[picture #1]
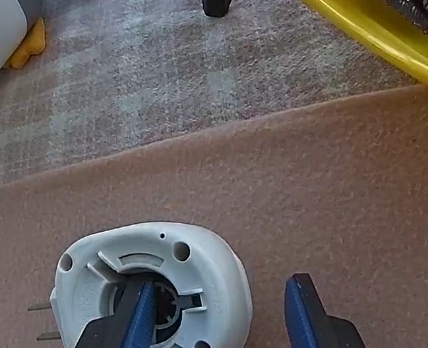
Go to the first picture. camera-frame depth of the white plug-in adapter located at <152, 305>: 10.8 centimetres.
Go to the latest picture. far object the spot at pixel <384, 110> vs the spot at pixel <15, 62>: The spot at pixel <15, 62>.
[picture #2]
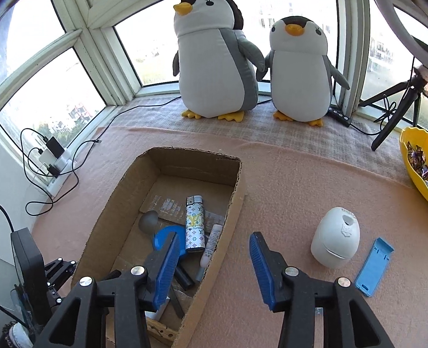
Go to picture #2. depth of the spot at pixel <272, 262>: 8.0 centimetres.
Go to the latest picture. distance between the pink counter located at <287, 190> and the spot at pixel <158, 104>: 45.4 centimetres.
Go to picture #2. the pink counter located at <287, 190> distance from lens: 24.8 centimetres.
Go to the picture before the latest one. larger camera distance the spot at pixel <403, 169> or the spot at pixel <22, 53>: The spot at pixel <22, 53>.
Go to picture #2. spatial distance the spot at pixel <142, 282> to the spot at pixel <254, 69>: 39.5 centimetres.
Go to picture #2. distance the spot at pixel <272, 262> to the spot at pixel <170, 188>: 23.4 centimetres.
